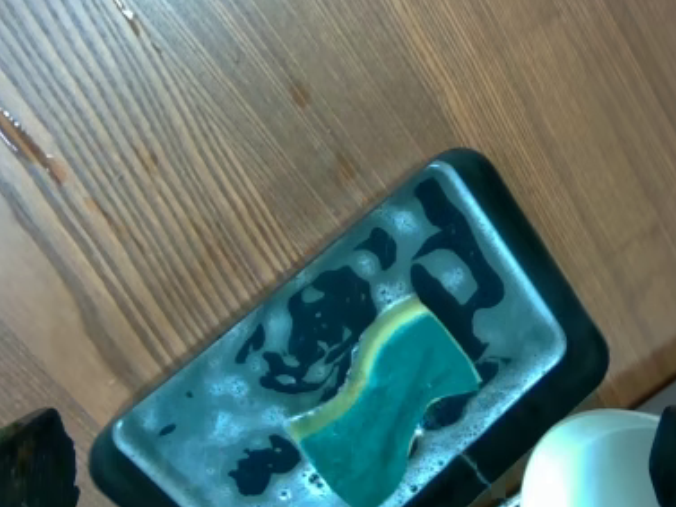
How far from the camera would you say the basin at (515, 251) is? That's 14.8 inches.
So which is further, pixel (34, 486) or pixel (52, 47)? Pixel (52, 47) is more distant.
If you measured from the camera, would pixel (366, 2) or pixel (502, 432) be closer? Pixel (366, 2), by the look of it.
Would pixel (58, 147) be more than 20 inches from the camera in this shot? (yes/no) No
How far off is pixel (363, 267) from whoever took this picture? About 14.0 inches.
Please report the distance between the lens and pixel (298, 493). Depth: 14.6 inches.
What is the distance between pixel (366, 2) and the basin at (515, 251), measured point to point? Just about 7.1 inches.
